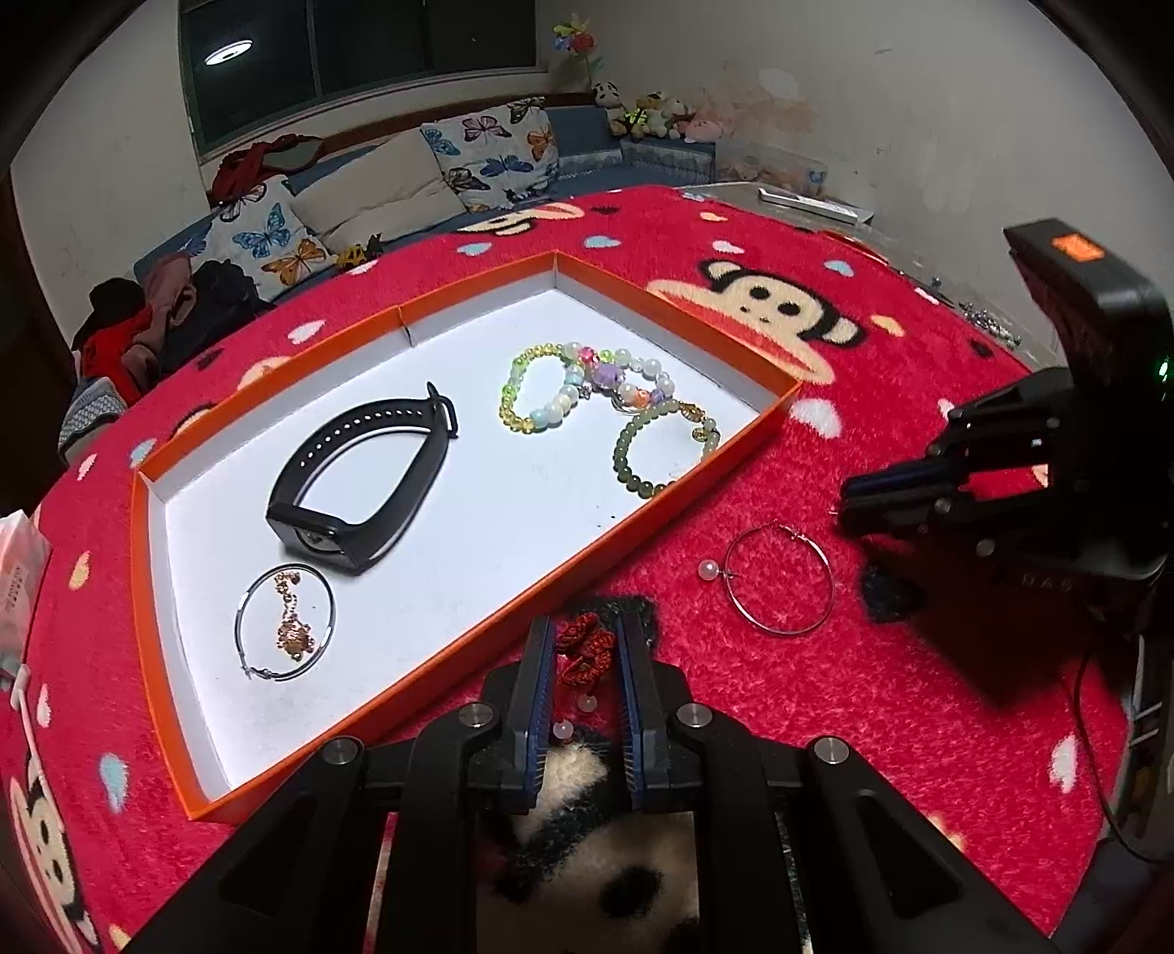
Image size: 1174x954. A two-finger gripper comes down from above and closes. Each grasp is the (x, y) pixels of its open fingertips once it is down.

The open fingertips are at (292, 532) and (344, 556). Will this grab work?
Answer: No

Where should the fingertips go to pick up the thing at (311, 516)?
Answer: [[294, 575], [339, 513]]

